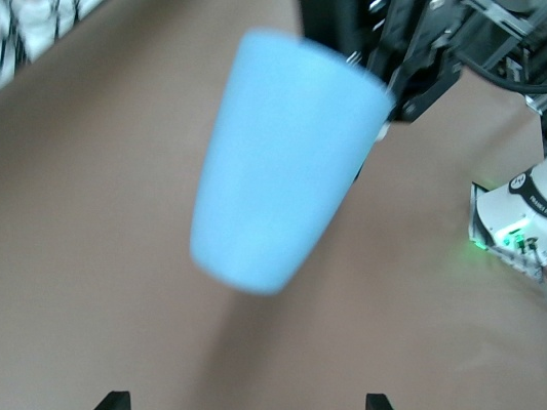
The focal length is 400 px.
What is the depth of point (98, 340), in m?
0.521
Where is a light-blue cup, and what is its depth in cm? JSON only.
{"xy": [303, 117], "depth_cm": 16.9}
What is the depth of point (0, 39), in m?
0.516
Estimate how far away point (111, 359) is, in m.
0.518
